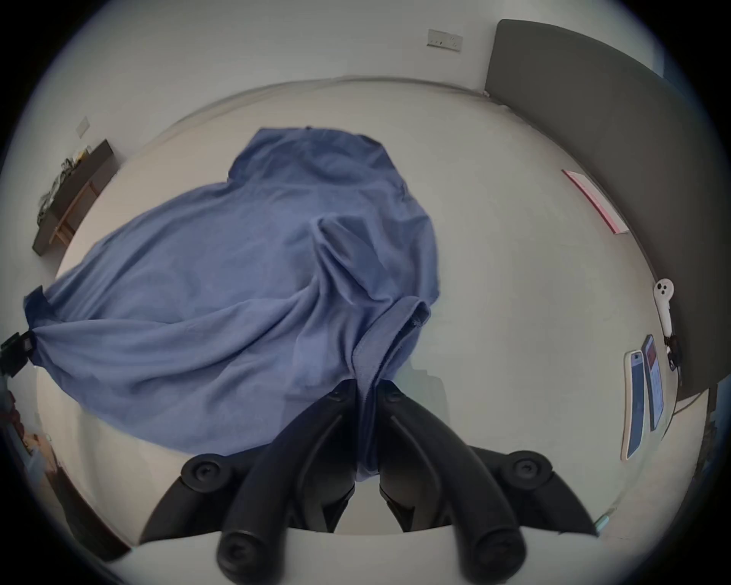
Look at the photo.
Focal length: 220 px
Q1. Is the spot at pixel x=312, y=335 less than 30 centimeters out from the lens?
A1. yes

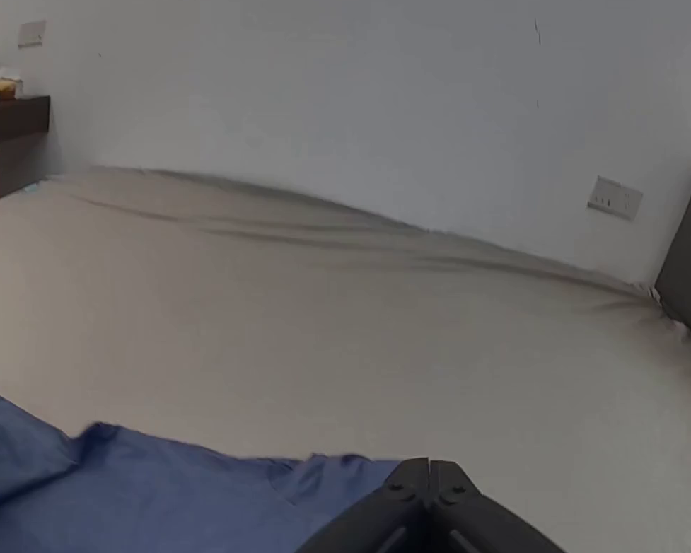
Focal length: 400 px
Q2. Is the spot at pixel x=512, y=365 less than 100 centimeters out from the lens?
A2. yes

